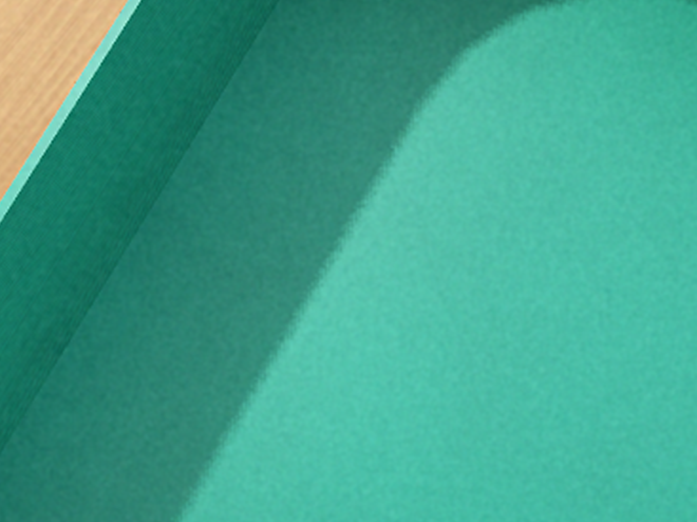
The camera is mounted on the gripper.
nearer of the point at (29, 186) and the bin at pixel (544, 329):
The point at (29, 186).
the bin at pixel (544, 329) / the point at (392, 116) distance:
5.7 cm.
the point at (610, 88) z distance from camera:
28.4 cm.
